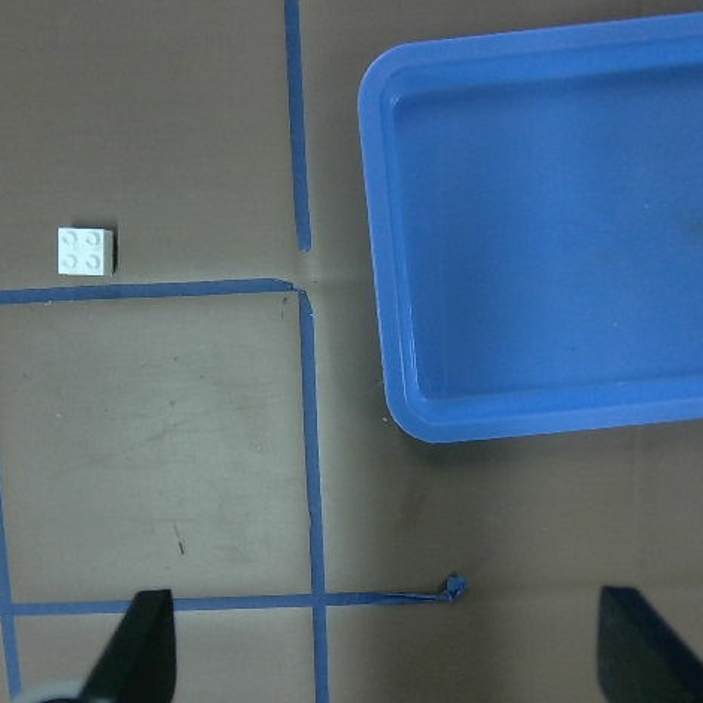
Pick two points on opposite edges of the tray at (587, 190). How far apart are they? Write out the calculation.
Actual size ~ 26.4 cm
Opposite edges: (581, 26), (619, 423)
Size in pixels = sqrt((619 - 581)**2 + (423 - 26)**2) = 399 px
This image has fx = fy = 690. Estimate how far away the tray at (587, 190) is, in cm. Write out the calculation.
Distance = focal length * actual size / size in pixels = 690 * 26.4 / 399 = 45.7 cm
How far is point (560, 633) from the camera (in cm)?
52.7
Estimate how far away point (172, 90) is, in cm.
48.3
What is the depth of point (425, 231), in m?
0.491
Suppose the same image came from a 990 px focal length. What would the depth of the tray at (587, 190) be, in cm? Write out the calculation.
Distance = focal length * actual size / size in pixels = 990 * 26.4 / 399 = 65.5 cm
